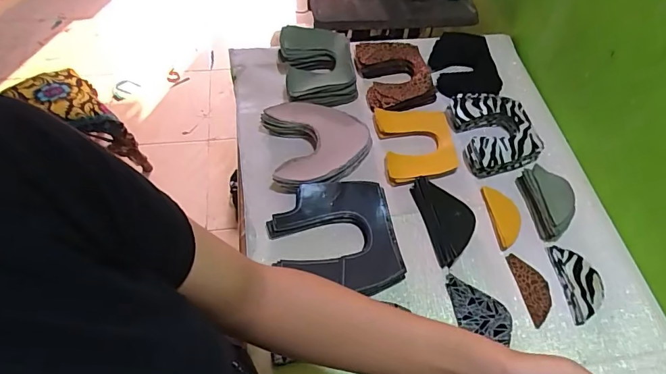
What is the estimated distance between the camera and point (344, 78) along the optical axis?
795 mm

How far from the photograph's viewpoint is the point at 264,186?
73.1 centimetres

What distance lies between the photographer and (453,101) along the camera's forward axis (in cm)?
79.7

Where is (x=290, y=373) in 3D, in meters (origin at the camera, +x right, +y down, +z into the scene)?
(-0.056, 0.245, 0.565)

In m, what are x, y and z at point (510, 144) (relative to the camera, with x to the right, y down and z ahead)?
(0.304, -0.072, 0.737)

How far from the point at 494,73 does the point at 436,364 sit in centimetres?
70.2

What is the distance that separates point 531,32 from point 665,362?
2.144 feet

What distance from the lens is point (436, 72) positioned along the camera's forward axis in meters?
0.884

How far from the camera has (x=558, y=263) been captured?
658 mm

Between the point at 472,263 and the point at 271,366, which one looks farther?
the point at 472,263

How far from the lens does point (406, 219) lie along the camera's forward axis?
27.57 inches

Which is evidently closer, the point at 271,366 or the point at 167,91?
the point at 271,366

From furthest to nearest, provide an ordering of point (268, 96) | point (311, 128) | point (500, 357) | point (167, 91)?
point (167, 91) → point (268, 96) → point (311, 128) → point (500, 357)

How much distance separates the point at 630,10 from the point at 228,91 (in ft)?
4.976

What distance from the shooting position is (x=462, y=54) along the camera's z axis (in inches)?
35.50

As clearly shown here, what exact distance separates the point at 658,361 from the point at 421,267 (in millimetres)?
338

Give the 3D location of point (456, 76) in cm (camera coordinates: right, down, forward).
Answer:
(25.3, -22.7, 88.5)

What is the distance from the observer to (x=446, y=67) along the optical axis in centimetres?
90.2

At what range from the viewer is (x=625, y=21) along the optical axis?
668 millimetres

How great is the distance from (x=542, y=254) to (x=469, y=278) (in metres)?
0.128

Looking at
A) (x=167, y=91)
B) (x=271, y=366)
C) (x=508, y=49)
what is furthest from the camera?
(x=167, y=91)

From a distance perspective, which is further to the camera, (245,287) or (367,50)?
(367,50)

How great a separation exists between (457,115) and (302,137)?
0.281 metres
